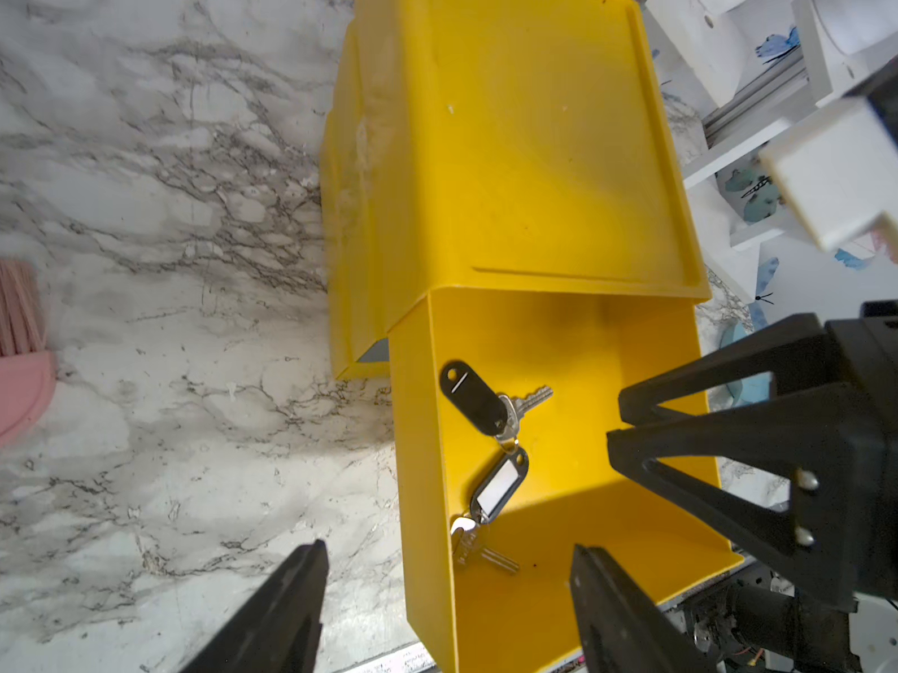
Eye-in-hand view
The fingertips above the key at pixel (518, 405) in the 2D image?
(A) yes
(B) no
B
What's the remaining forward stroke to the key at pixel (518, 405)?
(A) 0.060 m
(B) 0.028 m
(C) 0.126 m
C
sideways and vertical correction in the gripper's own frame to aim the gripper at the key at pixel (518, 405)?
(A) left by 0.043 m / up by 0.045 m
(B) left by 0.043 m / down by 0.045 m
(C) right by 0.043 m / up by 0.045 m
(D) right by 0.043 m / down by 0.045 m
D
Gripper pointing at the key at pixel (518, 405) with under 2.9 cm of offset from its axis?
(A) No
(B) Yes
A
